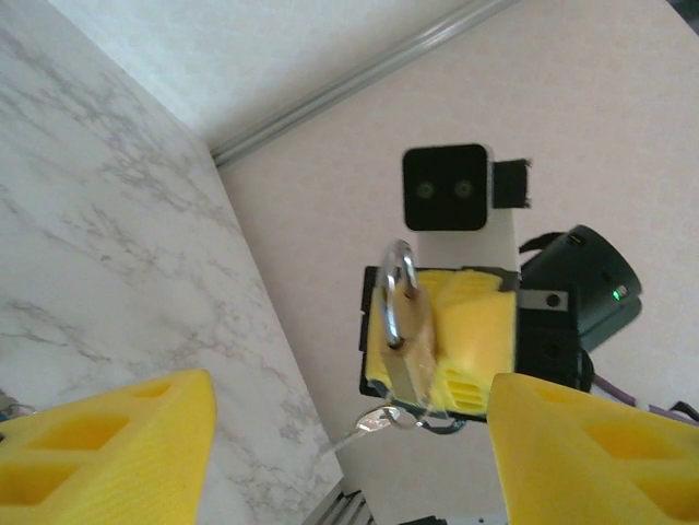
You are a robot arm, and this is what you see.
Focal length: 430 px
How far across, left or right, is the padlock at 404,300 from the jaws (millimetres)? right 14
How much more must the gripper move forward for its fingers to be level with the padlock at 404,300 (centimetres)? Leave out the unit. 3
